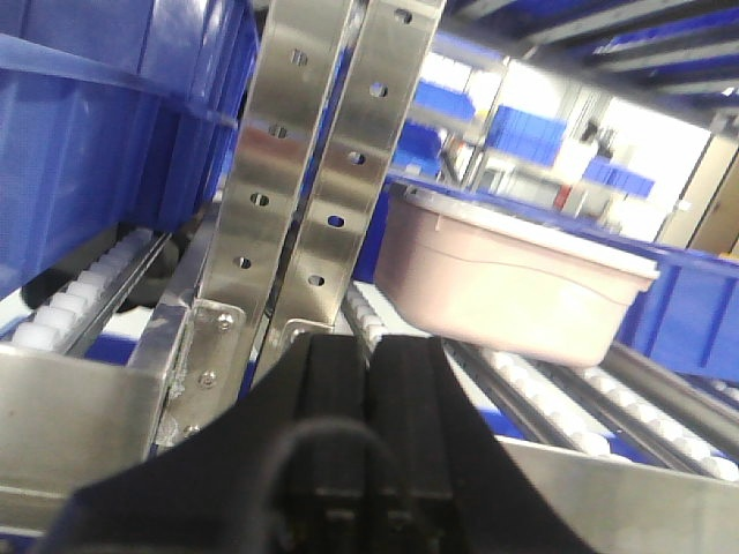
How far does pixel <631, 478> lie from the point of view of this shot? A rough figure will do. About 41 cm.
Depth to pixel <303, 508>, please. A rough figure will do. It's about 7 cm away.
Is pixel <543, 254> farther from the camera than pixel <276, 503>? yes
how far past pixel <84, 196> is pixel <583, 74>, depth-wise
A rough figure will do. Depth difference is 78 cm.
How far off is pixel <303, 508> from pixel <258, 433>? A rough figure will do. Straight line: 1 cm.
